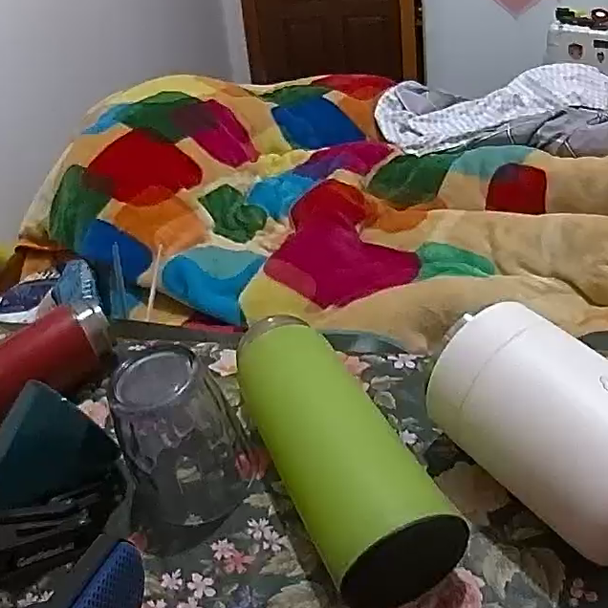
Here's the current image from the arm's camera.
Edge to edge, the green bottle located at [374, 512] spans 2.3 in.
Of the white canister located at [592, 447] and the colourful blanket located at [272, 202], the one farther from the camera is the colourful blanket.
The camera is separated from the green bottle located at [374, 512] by 9.5 in.
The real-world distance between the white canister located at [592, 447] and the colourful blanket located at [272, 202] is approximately 27.6 in.
